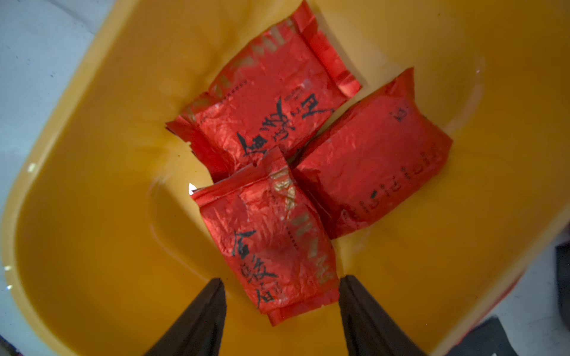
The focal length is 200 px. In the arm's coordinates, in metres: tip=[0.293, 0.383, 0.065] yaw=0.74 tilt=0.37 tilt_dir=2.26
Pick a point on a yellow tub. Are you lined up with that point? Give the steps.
Yellow tub: pixel (72, 240)
Going straight down, the gripper lands at: (282, 269)
Error right in the picture ≈ -0.095 m
Error up in the picture ≈ 0.022 m
Picture right, in the arm's axes = (cos(yaw), sin(yaw)) = (cos(0.74), sin(0.74)) = (0.738, 0.674)
Picture up, in the arm's axes = (-sin(yaw), cos(yaw)) = (-0.674, 0.738)
Move = error right × picture right + error up × picture up = -0.095 × (0.738, 0.674) + 0.022 × (-0.674, 0.738) = (-0.085, -0.048) m
New position = tip + move = (0.293, 0.383) + (-0.085, -0.048) = (0.208, 0.335) m
Distance to move = √((-0.085)² + (-0.048)²) = 0.098 m
Lined up (within 0.02 m)? 0.098 ≥ 0.02, so no
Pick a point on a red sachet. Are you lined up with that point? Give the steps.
Red sachet: pixel (383, 150)
Going straight down, the gripper lands at: (282, 269)
Error right in the picture ≈ 0.056 m
Error up in the picture ≈ 0.061 m
Picture right, in the arm's axes = (cos(yaw), sin(yaw)) = (cos(0.74), sin(0.74)) = (0.738, 0.674)
Picture up, in the arm's axes = (-sin(yaw), cos(yaw)) = (-0.674, 0.738)
Move = error right × picture right + error up × picture up = 0.056 × (0.738, 0.674) + 0.061 × (-0.674, 0.738) = (0.000, 0.083) m
New position = tip + move = (0.293, 0.383) + (0.000, 0.083) = (0.293, 0.466) m
Distance to move = √(0.000² + 0.083²) = 0.083 m
Lined up (within 0.02 m)? 0.083 ≥ 0.02, so no
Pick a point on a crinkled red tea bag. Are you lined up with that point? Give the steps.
Crinkled red tea bag: pixel (278, 90)
Going straight down, the gripper lands at: (282, 269)
Error right in the picture ≈ -0.003 m
Error up in the picture ≈ 0.090 m
Picture right, in the arm's axes = (cos(yaw), sin(yaw)) = (cos(0.74), sin(0.74)) = (0.738, 0.674)
Picture up, in the arm's axes = (-sin(yaw), cos(yaw)) = (-0.674, 0.738)
Move = error right × picture right + error up × picture up = -0.003 × (0.738, 0.674) + 0.090 × (-0.674, 0.738) = (-0.063, 0.064) m
New position = tip + move = (0.293, 0.383) + (-0.063, 0.064) = (0.230, 0.447) m
Distance to move = √((-0.063)² + 0.064²) = 0.090 m
Lined up (within 0.02 m)? 0.090 ≥ 0.02, so no
